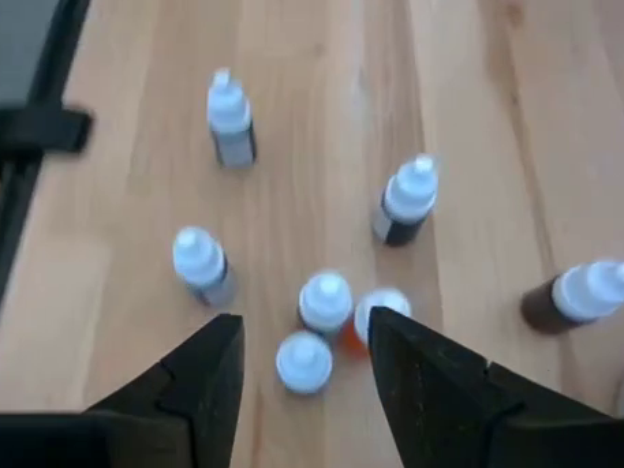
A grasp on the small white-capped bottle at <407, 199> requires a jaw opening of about 2 centimeters.
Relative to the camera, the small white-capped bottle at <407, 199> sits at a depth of 16 centimeters.
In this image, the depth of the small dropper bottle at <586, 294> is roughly 14 centimeters.
